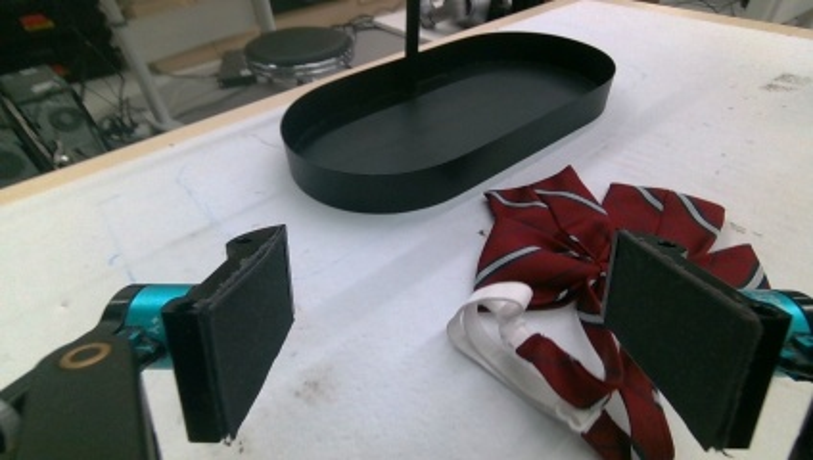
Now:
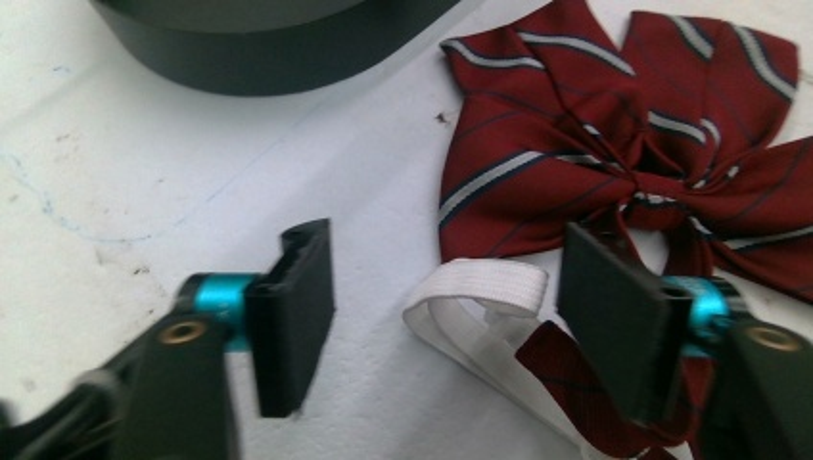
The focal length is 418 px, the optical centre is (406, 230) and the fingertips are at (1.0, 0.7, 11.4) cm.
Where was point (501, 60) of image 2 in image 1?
[521, 203]
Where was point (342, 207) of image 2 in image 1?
[415, 274]
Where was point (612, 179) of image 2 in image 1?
[585, 264]
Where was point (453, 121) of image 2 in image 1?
[488, 233]
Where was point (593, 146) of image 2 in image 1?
[575, 247]
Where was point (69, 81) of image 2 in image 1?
[263, 199]
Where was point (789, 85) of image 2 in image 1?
[715, 227]
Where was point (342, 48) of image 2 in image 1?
[425, 189]
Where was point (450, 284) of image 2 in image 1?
[476, 297]
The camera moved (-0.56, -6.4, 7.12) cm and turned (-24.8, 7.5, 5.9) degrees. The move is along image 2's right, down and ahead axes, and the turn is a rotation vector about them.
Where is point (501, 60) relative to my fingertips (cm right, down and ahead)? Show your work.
Same point in image 1: (521, 203)
Lens distortion: small
Corrected for the turn = (521, 203) rotated by (24.8, -7.5, -5.9) degrees = (461, -4)
Parallax in y = -4 - 60 = -64 px
Pixels from centre = -4 - 230 = -234 px
Depth = (focal length * move down - pixels from centre * move ahead) / parallax = (418 * (-6.4) - (-234) * 7.12) / (-64) = (-2675.2 - (-1666.08)) / (-64) = -1009.12 / (-64) = 15.8 cm
Right of the camera = (x - centre x) * depth / focal length = (501 - 406) * 15.8 / 418 = 3.6 cm
Down from the camera = (y - centre y) * depth / focal length = (60 - 230) * 15.8 / 418 = -6.4 cm
Offset = (right, down, depth) - fingertips = (3.6, -6.4, 15.8) - (1.0, 0.7, 11.4) = (2.6, -7.1, 4.4) cm
Between the fingers? no
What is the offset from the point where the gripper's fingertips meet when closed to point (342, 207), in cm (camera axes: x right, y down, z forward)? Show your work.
Same point in image 1: (415, 274)
Lens distortion: small
Corrected for the turn = (415, 274) rotated by (24.8, -7.5, -5.9) degrees = (353, 89)
Parallax in y = 89 - 207 = -118 px
Pixels from centre = 89 - 230 = -141 px
Depth = (focal length * move down - pixels from centre * move ahead) / parallax = (418 * (-6.4) - (-141) * 7.12) / (-118) = (-2675.2 - (-1003.92)) / (-118) = -1671.28 / (-118) = 14.2 cm
Right of the camera = (x - centre x) * depth / focal length = (342 - 406) * 14.2 / 418 = -2.2 cm
Down from the camera = (y - centre y) * depth / focal length = (207 - 230) * 14.2 / 418 = -0.8 cm
Offset = (right, down, depth) - fingertips = (-2.2, -0.8, 14.2) - (1.0, 0.7, 11.4) = (-3.2, -1.5, 2.8) cm
Between the fingers? no
